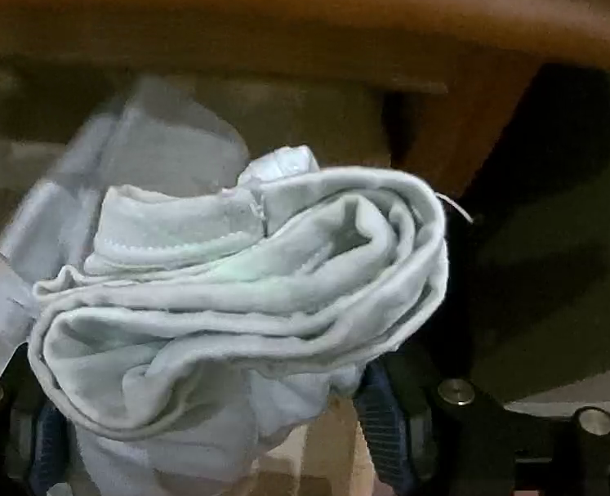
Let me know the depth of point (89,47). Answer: 16.6 cm
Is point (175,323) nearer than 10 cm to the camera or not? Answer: yep
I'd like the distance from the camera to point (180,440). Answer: 8.7 cm
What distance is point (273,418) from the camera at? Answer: 9.4 cm
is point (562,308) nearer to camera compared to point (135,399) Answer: nope
